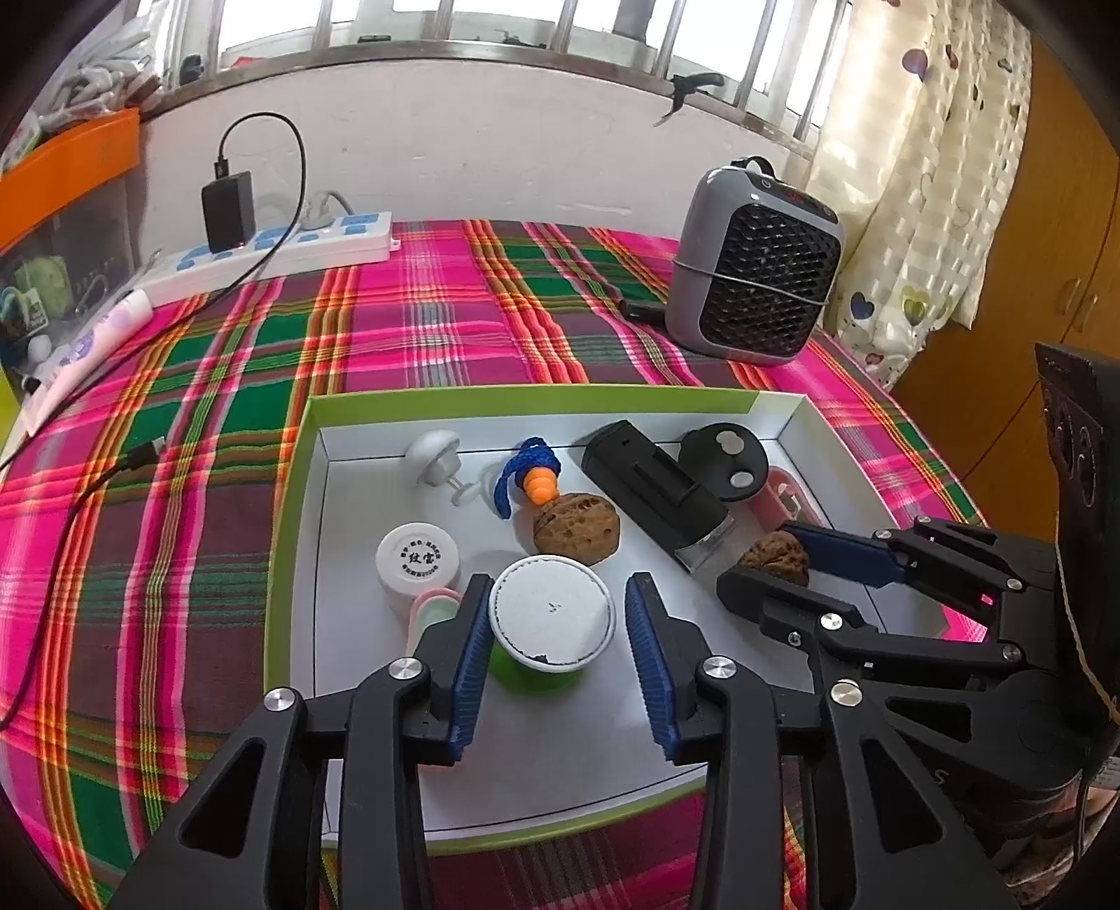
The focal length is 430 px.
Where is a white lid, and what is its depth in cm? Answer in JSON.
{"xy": [550, 607], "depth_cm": 10.1}
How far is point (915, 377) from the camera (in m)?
0.730
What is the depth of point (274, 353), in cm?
20.6
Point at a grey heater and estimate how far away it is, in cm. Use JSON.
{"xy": [756, 263], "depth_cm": 22.2}
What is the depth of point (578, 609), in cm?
10.2
